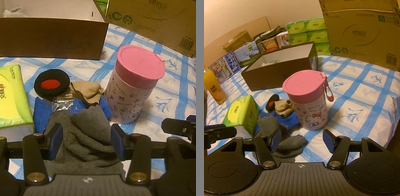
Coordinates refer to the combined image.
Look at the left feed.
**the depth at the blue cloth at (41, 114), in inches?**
About 12.7 inches.

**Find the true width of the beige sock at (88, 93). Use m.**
The beige sock at (88, 93): about 0.058 metres.

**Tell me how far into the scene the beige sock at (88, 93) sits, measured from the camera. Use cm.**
Somewhere near 32.0 centimetres.

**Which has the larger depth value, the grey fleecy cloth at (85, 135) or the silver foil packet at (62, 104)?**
The silver foil packet is deeper.

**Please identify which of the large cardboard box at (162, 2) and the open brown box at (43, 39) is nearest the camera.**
I'd say the open brown box.

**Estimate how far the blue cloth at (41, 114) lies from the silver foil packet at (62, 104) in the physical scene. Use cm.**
My estimate is 4.8 centimetres.

